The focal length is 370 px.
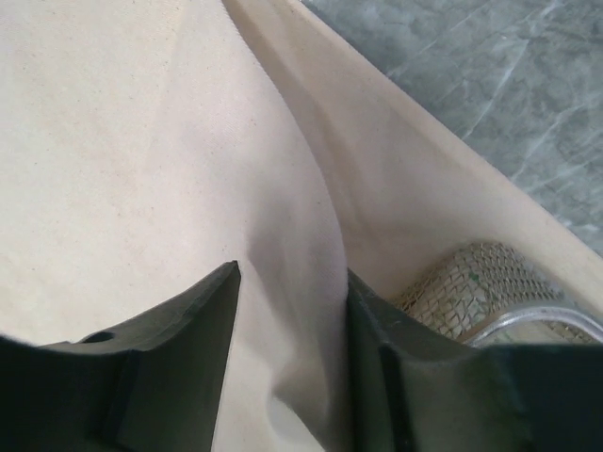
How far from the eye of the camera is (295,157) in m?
0.17

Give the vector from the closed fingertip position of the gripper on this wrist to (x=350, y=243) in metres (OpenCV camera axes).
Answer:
(0.033, -0.009, 0.052)

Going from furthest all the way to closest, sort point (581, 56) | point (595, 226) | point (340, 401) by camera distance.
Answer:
point (595, 226), point (581, 56), point (340, 401)

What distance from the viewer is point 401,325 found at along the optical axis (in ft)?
0.28

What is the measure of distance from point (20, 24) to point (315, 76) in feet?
0.43

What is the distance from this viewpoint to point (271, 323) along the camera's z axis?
202 millimetres

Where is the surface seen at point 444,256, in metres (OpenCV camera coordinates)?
(0.079, 0.016, 0.203)

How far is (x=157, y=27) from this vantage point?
157 millimetres

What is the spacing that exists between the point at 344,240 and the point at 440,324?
0.213 ft

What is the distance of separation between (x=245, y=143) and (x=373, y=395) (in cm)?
12.5

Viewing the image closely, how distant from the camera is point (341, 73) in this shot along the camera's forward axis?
16.3 cm

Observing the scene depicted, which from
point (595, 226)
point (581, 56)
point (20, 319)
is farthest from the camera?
point (20, 319)

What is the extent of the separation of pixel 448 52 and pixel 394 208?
2.97 inches

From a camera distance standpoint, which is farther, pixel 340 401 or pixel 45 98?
pixel 45 98

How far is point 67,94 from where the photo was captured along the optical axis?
0.17 m

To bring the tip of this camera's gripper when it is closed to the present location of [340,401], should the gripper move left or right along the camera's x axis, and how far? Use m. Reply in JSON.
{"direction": "right", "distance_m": 0.020}

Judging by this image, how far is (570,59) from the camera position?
0.16m

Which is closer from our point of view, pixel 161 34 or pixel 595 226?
pixel 161 34

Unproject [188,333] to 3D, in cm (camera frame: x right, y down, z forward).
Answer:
(-2.7, 2.5, 8.8)

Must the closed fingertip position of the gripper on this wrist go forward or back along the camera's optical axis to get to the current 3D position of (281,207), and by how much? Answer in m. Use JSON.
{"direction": "forward", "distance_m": 0.022}

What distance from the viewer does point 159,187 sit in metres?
0.19

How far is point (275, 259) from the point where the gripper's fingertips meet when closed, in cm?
3.3

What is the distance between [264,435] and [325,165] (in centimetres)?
20.5

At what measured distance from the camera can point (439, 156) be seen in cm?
17.8

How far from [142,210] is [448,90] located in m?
0.16

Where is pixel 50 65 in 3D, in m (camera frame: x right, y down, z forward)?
(-0.115, -0.075, 0.167)
